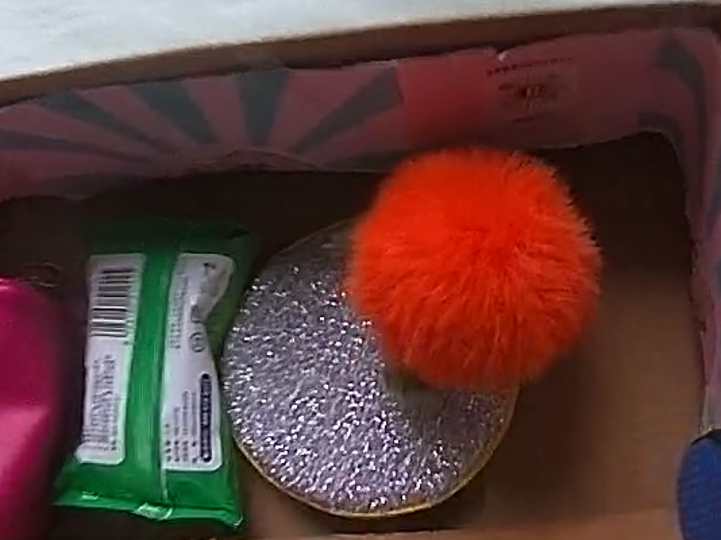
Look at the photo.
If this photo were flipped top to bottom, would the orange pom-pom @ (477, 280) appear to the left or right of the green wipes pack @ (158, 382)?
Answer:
Right
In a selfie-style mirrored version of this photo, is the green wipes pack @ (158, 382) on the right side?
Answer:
Yes
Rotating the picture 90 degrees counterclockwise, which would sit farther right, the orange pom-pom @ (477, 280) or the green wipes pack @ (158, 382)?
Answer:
The green wipes pack
